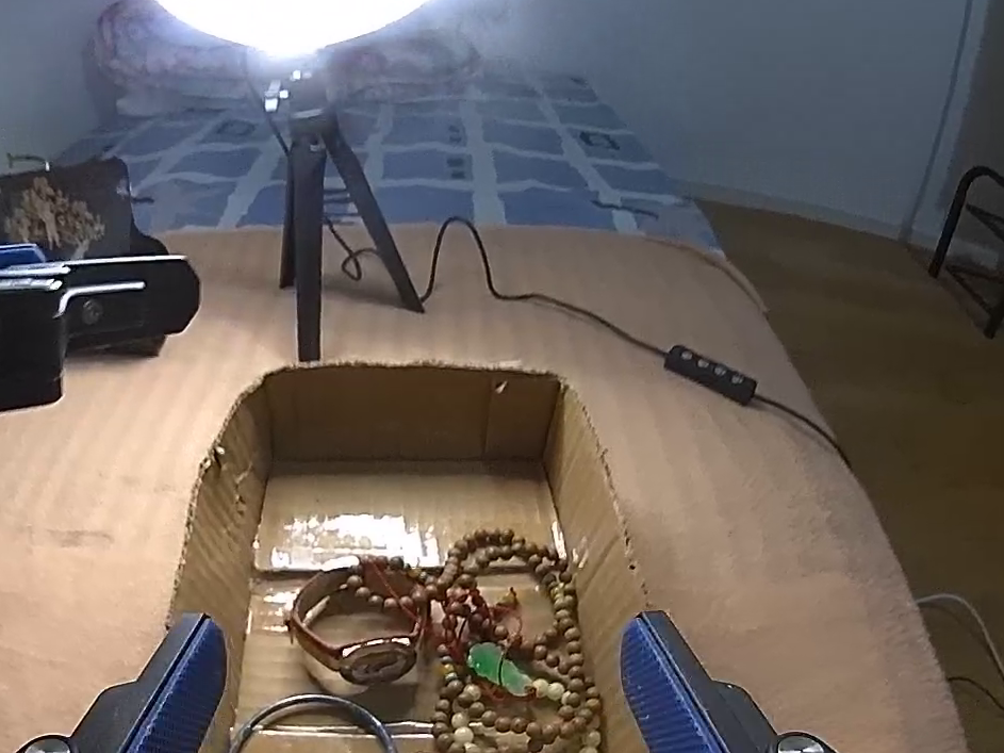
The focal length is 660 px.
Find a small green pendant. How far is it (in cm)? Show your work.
Location: (487, 659)
Endpoints: (469, 652), (531, 683)
Size in pixels = √((531 − 469)² + (683 − 652)²) = 69 px
Physical size ≈ 3.0 cm
Depth = focal length × physical size ÷ size in pixels = 660 × 3.0 ÷ 69 = 28.7 cm
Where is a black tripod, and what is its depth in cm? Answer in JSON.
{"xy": [309, 116], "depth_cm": 37.9}
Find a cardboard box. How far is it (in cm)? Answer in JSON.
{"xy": [332, 462], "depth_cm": 36.2}
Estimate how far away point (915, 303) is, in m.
1.288
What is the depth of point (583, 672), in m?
0.259
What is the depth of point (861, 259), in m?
1.435
